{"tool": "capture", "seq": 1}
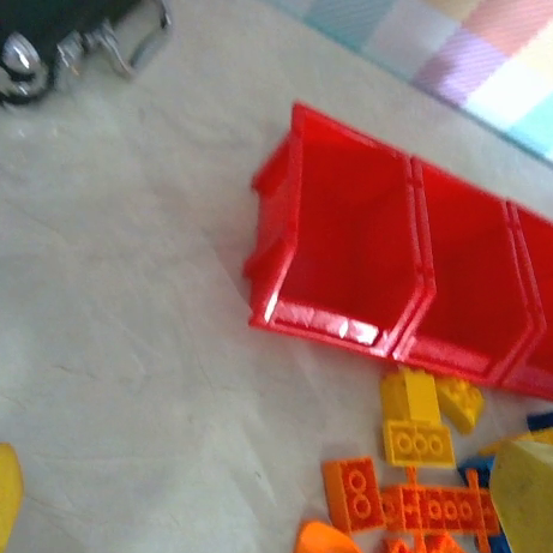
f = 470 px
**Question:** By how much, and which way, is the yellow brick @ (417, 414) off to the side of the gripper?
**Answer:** Right 13 centimeters.

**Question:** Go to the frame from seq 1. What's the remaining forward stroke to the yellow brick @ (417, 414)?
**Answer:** Approx. 22 centimeters.

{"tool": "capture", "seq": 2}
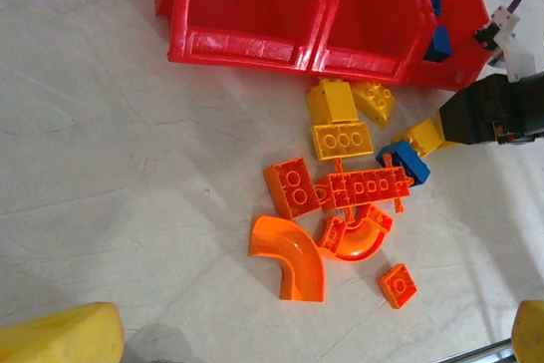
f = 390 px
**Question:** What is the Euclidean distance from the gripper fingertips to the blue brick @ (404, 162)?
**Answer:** Approx. 32 centimeters.

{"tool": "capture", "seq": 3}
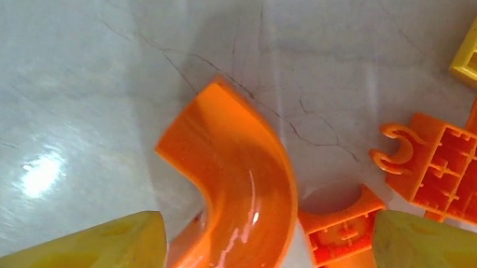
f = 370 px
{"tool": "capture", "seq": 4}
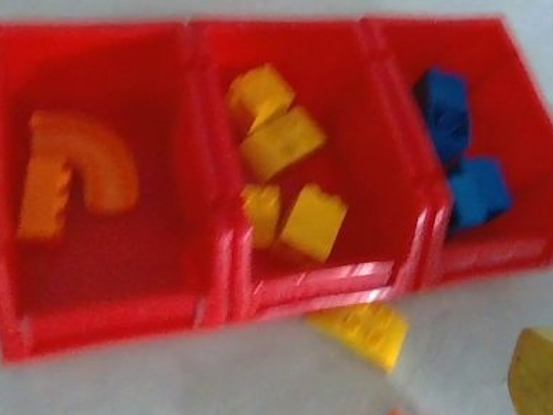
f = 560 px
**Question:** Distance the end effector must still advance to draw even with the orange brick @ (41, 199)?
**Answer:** Approx. 21 centimeters.

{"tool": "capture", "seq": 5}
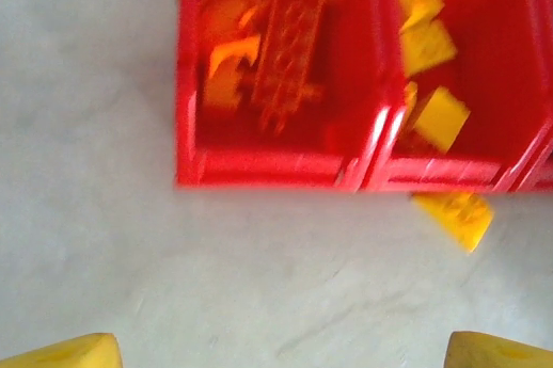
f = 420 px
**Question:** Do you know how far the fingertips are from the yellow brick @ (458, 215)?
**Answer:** Approx. 26 centimeters.

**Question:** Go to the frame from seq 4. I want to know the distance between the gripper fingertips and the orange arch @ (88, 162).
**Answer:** Approx. 27 centimeters.

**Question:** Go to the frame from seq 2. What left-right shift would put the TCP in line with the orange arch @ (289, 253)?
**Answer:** Left 2 centimeters.

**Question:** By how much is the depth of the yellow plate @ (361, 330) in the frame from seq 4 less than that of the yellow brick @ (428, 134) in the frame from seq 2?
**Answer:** 8 centimeters.

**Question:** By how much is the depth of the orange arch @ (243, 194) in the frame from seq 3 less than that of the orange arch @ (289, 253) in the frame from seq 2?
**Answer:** 19 centimeters.

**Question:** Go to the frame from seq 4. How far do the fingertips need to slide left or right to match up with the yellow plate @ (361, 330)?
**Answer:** Right 8 centimeters.

